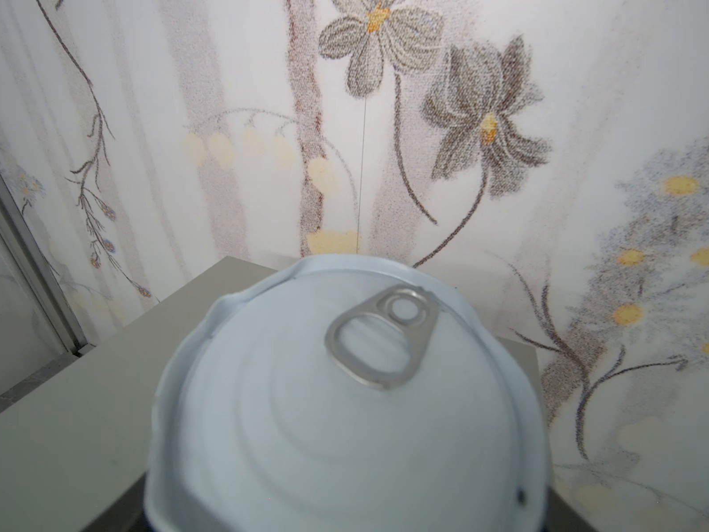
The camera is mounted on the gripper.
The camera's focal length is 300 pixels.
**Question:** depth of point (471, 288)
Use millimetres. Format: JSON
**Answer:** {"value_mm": 291}

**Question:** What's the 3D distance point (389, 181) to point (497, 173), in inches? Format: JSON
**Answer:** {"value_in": 3.4}

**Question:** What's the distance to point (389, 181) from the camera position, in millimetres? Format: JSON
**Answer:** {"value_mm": 270}

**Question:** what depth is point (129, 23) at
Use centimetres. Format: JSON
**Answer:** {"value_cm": 27.4}

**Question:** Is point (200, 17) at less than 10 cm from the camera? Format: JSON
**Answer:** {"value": false}

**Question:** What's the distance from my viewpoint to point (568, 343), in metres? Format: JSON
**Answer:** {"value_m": 0.285}

